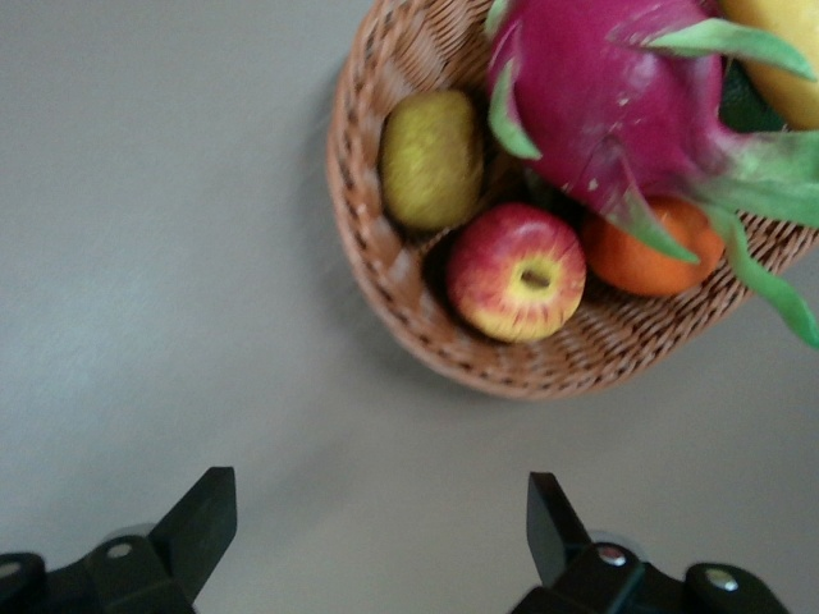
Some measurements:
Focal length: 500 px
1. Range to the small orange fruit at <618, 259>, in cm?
26.5 centimetres.
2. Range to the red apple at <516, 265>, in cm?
24.3 centimetres.
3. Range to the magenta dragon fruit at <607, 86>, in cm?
20.2 centimetres.
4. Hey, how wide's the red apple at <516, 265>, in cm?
6.9 centimetres.
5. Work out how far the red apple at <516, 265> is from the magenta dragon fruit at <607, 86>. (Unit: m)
0.086 metres.
